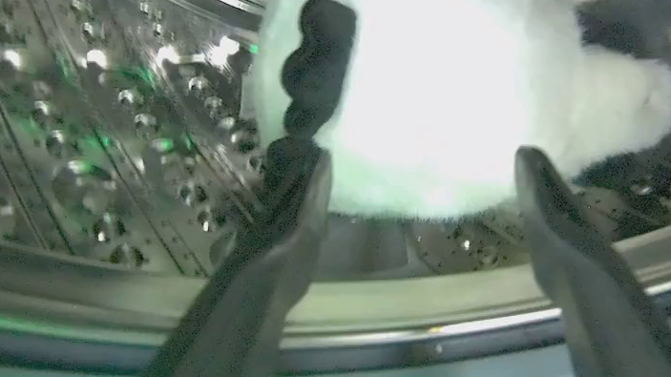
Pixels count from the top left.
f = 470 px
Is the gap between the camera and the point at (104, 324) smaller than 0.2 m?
yep
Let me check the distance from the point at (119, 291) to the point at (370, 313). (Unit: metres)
approx. 0.062 m
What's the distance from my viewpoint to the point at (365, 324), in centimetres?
approx. 13.5 cm
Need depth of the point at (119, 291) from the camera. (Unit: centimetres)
approx. 12.0 cm
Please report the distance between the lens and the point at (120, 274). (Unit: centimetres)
approx. 12.2 cm
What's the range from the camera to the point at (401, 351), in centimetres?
approx. 13.2 cm
